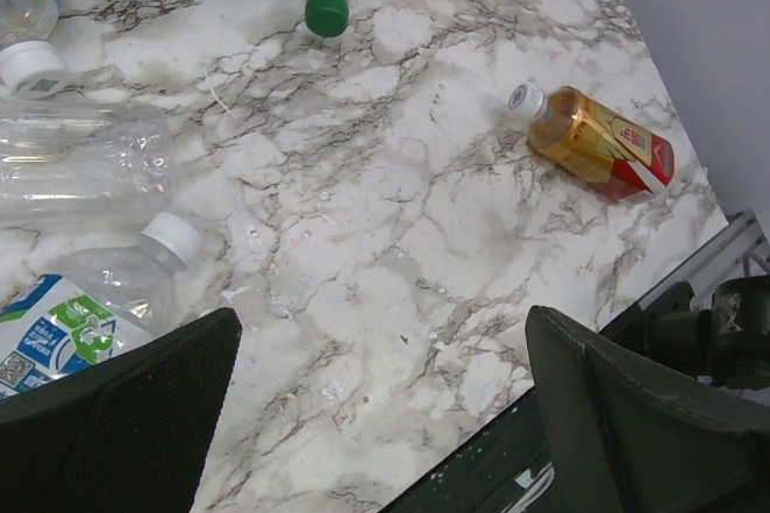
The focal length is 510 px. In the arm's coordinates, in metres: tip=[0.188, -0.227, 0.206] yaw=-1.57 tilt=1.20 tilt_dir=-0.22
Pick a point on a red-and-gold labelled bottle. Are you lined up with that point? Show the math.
Red-and-gold labelled bottle: at (580, 134)
Where the gripper would land if lowered vertically: (236, 357)
Error right in the image ≈ 0.274 m
Error up in the image ≈ 0.203 m
Image right, in the arm's axes = (cos(yaw), sin(yaw)) = (cos(-1.57), sin(-1.57)) = (0.001, -1.000)
Image up, in the arm's axes = (-sin(yaw), cos(yaw)) = (1.000, 0.001)
Move = error right × image right + error up × image up = 0.274 × (0.001, -1.000) + 0.203 × (1.000, 0.001) = (0.203, -0.274) m
New position = tip + move = (0.188, -0.227) + (0.203, -0.274) = (0.391, -0.501) m
Distance to move = √(0.203² + (-0.274)²) = 0.341 m
Lined up (within 0.02 m)? 0.341 ≥ 0.02, so no
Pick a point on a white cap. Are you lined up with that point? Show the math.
White cap: at (29, 64)
Where the gripper would land if lowered vertically: (236, 357)
Error right in the image ≈ -0.126 m
Error up in the image ≈ 0.142 m
Image right, in the arm's axes = (cos(yaw), sin(yaw)) = (cos(-1.57), sin(-1.57)) = (0.001, -1.000)
Image up, in the arm's axes = (-sin(yaw), cos(yaw)) = (1.000, 0.001)
Move = error right × image right + error up × image up = -0.126 × (0.001, -1.000) + 0.142 × (1.000, 0.001) = (0.142, 0.126) m
New position = tip + move = (0.188, -0.227) + (0.142, 0.126) = (0.330, -0.101) m
Distance to move = √(0.142² + 0.126²) = 0.190 m
Lined up (within 0.02 m)? 0.190 ≥ 0.02, so no
